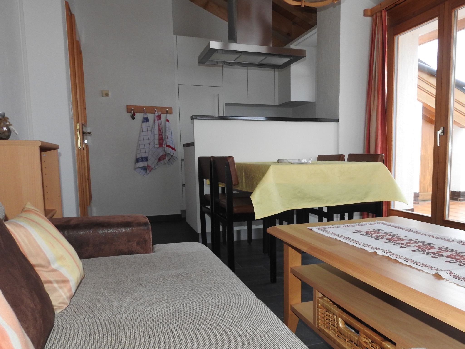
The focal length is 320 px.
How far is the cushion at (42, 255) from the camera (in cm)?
103.4
